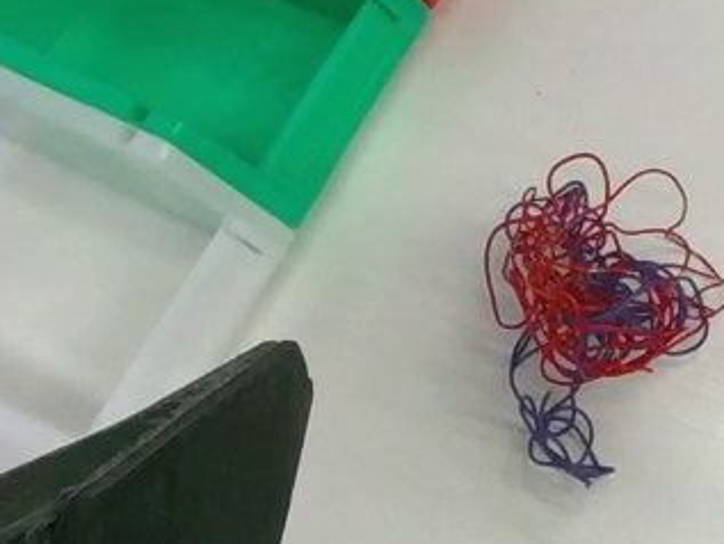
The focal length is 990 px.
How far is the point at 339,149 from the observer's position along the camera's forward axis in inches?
17.49

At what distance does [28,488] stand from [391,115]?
387mm

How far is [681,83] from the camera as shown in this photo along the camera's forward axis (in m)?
0.448

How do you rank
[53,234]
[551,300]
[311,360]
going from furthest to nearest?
[53,234], [311,360], [551,300]

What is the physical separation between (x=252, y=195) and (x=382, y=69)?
0.277ft

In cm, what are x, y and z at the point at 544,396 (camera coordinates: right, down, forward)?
(7.7, 5.2, 41.1)

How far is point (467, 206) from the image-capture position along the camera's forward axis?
0.451m

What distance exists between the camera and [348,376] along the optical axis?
0.437 metres

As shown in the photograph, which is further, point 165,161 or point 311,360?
point 311,360

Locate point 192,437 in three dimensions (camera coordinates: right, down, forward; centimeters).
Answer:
(-1.7, 1.8, 11.4)

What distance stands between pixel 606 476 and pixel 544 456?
1.06 inches

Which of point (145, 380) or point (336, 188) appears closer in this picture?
point (145, 380)

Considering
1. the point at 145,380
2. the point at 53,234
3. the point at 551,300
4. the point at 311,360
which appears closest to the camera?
the point at 551,300

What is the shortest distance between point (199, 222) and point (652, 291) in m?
0.200

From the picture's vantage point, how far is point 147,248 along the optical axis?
475 mm

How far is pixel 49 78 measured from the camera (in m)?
0.423

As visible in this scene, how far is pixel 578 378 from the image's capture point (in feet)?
1.266

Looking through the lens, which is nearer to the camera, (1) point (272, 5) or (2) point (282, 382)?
(2) point (282, 382)

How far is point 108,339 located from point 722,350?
26.5cm

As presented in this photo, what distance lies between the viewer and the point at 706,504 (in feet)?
1.266

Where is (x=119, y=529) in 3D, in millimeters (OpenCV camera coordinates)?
(-21, 23, 99)

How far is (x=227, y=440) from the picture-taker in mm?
124
